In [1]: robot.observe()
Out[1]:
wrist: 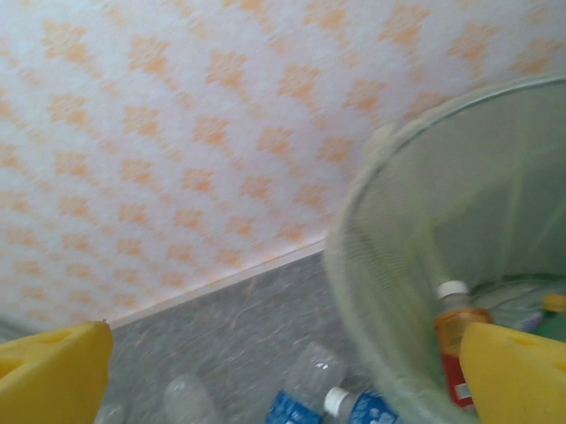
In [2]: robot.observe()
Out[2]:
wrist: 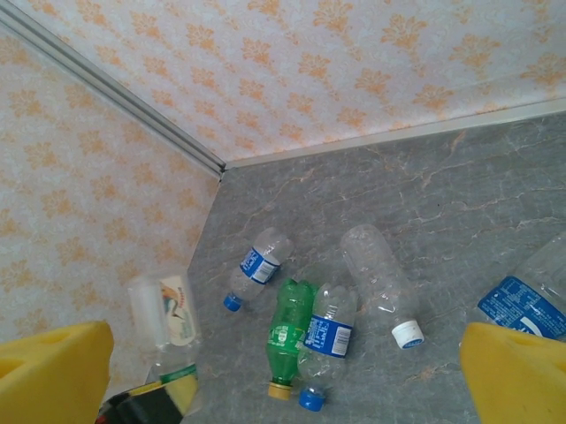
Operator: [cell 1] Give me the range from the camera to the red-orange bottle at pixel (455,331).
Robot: 34.7 cm
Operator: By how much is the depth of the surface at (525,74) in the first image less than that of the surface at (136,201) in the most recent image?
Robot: 31.0 cm
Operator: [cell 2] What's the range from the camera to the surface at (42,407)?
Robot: 6.8 cm
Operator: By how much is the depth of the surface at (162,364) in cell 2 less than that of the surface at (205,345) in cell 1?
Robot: 28.0 cm
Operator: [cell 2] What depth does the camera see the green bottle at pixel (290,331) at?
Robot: 46.7 cm
